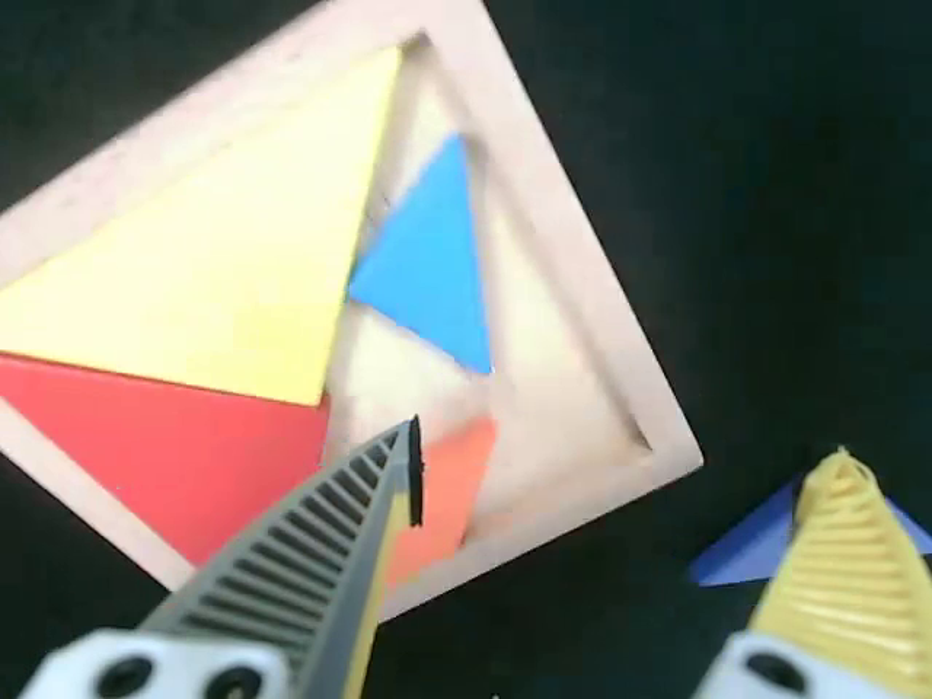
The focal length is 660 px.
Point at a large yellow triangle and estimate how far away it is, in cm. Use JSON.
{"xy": [220, 277], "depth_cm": 12.3}
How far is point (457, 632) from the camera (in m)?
0.173
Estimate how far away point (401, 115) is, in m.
0.117
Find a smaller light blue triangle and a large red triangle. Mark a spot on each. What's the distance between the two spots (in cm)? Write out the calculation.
Smaller light blue triangle: at (430, 277), depth ≈ 12.7 cm
Large red triangle: at (160, 437), depth ≈ 13.7 cm
Difference across the image ≈ 6.4 cm
Depth difference = 13.7 − 12.7 = 1.0 cm
Distance = √(difference across the image² + depth difference²) = √(6.4² + 1.0²) = 6.5 cm
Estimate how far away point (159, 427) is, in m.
0.136
